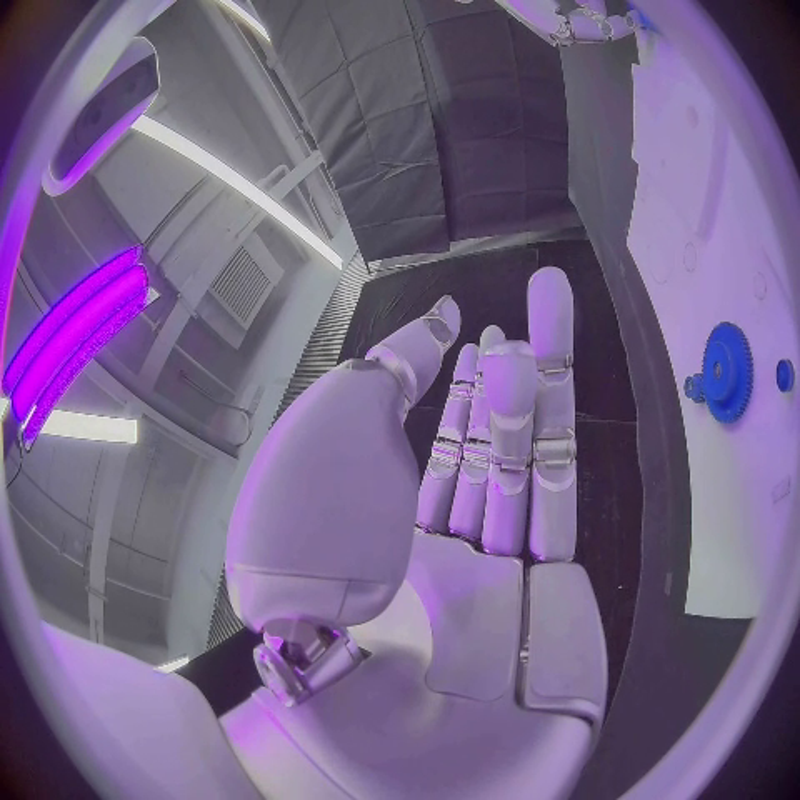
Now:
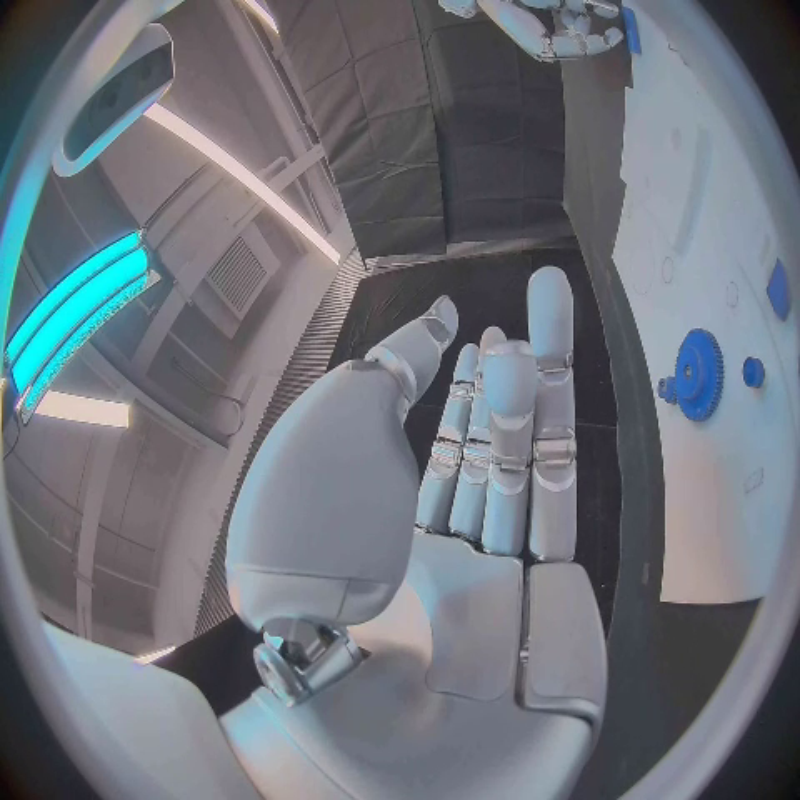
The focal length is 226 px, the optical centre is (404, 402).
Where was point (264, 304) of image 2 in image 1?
[269, 313]
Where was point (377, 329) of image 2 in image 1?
[383, 332]
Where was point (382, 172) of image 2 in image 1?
[381, 173]
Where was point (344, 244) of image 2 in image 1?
[346, 248]
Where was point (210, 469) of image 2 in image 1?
[220, 479]
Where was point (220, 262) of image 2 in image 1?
[224, 273]
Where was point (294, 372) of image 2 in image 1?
[300, 379]
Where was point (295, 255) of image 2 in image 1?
[298, 263]
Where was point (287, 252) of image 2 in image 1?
[290, 260]
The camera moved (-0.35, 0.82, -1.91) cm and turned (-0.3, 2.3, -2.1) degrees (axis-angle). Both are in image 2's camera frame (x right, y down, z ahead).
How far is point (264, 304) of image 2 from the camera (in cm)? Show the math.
Same point in image 1: (269, 313)
Lens distortion: too large to triangulate
Estimated depth: about 175.0 cm
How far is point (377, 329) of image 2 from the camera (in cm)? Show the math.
Same point in image 1: (383, 332)
Lens distortion: too large to triangulate
Estimated depth: about 125.2 cm
